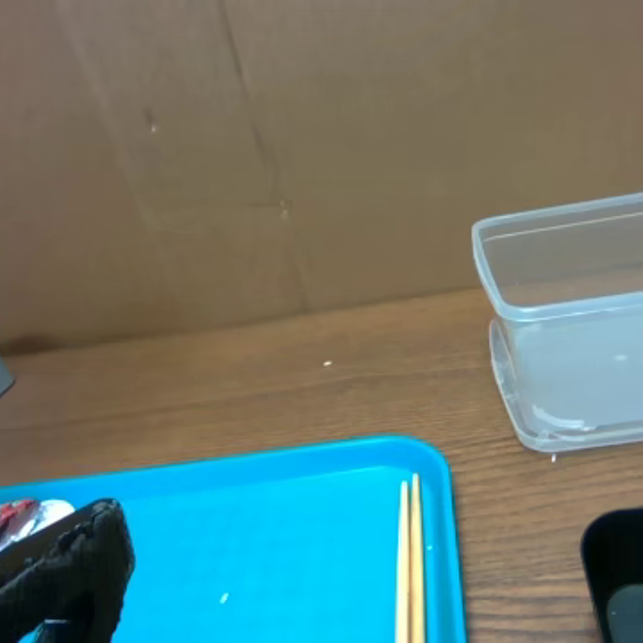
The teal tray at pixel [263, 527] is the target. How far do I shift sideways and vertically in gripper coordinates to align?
The in-plane displacement from the gripper axis to the teal tray at pixel [263, 527] amounts to 8.8 centimetres left and 19.4 centimetres down.
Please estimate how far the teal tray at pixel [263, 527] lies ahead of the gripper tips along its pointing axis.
Roughly 19.8 centimetres.
